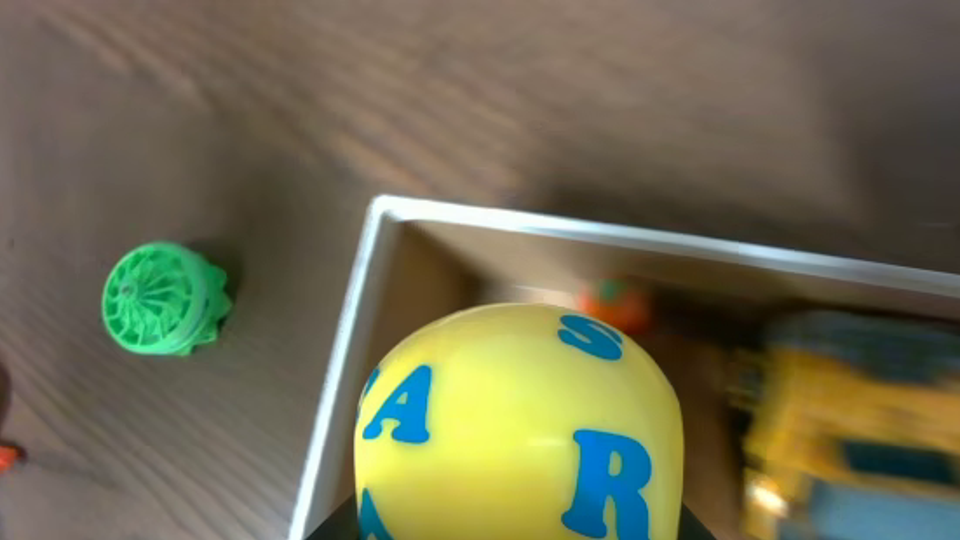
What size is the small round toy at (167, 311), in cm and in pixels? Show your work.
Actual span ≈ 5.1 cm
Edges: (167, 243), (167, 354)
Apparent span = 354 - 243 = 111 px
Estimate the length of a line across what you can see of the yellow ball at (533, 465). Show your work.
Actual span ≈ 4.8 cm
Edges: (356, 465), (682, 465)
Apparent span = 682 - 356 = 326 px
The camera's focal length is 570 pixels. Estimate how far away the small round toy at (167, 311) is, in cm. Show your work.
Depth = focal length · actual span / apparent span = 570 · 5.1 / 111 = 26.2 cm
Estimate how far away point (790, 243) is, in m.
0.24
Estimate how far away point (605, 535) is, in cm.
7.3
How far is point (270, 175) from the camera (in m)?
0.28
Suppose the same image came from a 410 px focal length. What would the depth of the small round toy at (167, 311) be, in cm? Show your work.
Depth = focal length · actual span / apparent span = 410 · 5.1 / 111 = 18.8 cm
